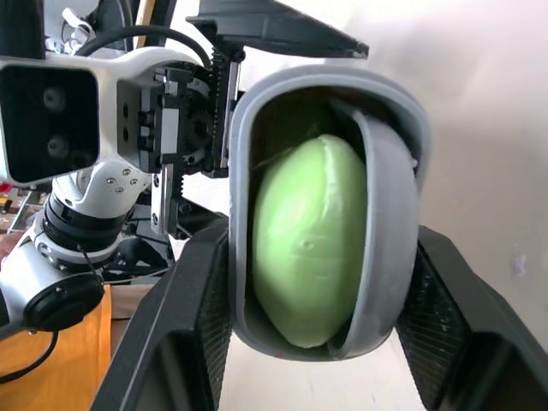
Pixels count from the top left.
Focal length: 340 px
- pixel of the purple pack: No purple pack visible.
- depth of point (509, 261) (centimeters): 10
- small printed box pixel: Small printed box not visible.
